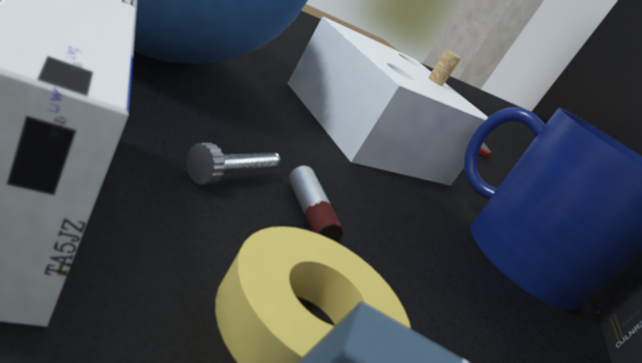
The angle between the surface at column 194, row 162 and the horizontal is 90°.
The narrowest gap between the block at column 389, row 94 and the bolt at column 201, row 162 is 0.09 metres.
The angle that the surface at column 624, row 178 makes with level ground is 89°.
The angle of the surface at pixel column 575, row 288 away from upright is 3°.
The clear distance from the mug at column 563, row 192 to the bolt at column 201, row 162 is 0.16 metres.
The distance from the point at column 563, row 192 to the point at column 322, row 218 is 0.16 metres.
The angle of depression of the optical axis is 24°.
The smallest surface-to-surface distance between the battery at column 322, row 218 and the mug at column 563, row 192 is 0.14 metres.
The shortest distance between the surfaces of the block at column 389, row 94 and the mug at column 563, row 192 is 0.01 metres.
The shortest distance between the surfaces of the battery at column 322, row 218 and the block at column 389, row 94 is 0.08 metres.
